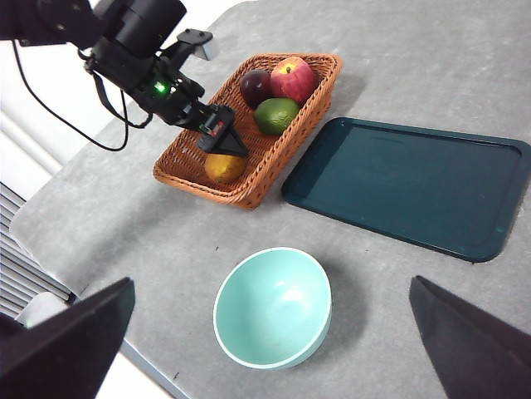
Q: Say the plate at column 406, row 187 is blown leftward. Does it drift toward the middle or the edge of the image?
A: the middle
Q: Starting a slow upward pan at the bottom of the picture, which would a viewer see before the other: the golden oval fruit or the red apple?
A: the golden oval fruit
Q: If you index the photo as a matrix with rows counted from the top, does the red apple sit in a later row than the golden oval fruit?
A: no
